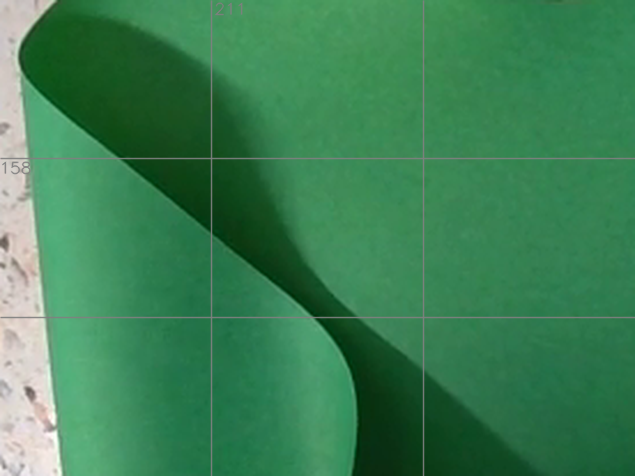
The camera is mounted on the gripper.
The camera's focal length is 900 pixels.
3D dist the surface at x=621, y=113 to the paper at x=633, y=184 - 0.007 metres.
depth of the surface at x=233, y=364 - 0.102 metres.
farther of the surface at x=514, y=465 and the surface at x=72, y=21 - The surface at x=72, y=21.
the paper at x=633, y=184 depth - 0.088 metres.
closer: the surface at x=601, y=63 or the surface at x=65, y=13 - The surface at x=601, y=63.
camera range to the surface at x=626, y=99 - 0.089 metres.
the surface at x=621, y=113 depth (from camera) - 0.089 metres.
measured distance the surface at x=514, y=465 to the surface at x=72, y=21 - 0.077 metres.
